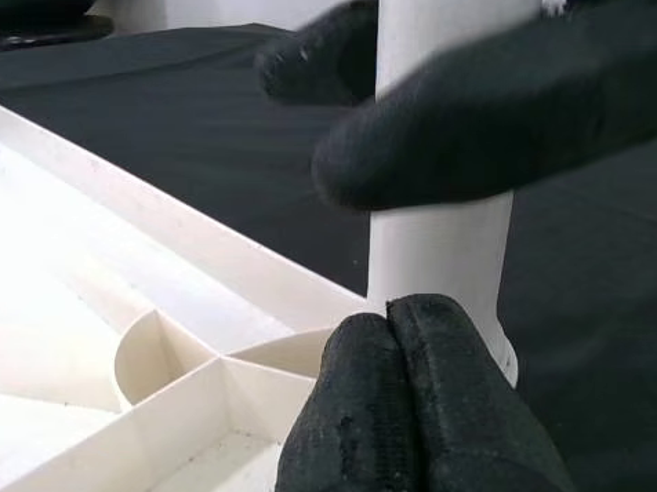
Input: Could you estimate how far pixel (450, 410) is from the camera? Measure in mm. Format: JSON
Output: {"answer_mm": 62}
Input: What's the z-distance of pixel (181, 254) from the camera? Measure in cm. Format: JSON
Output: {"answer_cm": 24.4}
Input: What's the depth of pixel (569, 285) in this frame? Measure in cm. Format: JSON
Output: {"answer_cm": 25.1}
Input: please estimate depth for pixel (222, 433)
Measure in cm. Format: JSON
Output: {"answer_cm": 15.8}
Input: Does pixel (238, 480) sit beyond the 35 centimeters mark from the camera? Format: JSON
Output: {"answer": false}
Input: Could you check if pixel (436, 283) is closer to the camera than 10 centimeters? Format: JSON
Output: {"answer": false}
